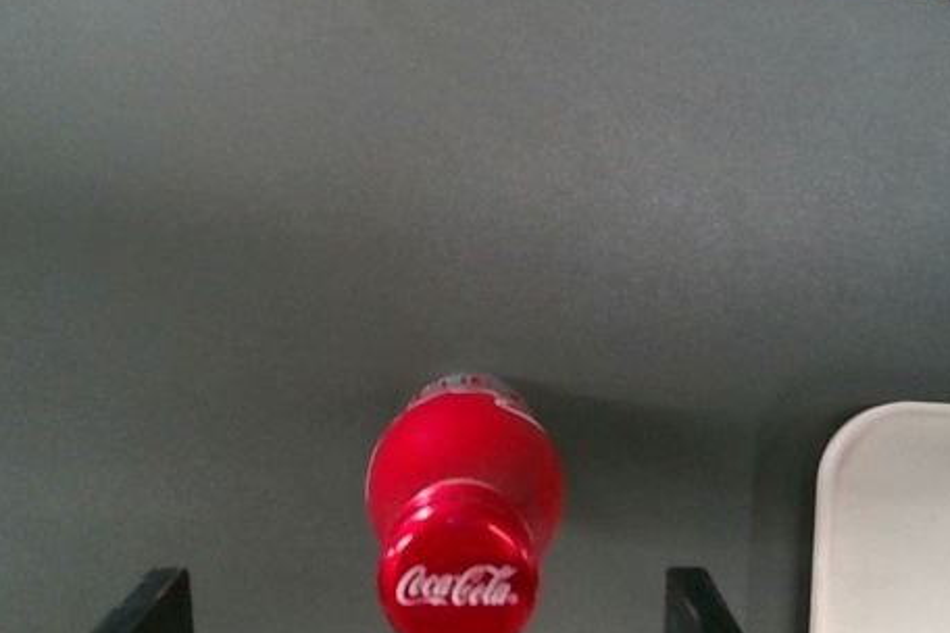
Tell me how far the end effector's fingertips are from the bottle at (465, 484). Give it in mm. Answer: 23
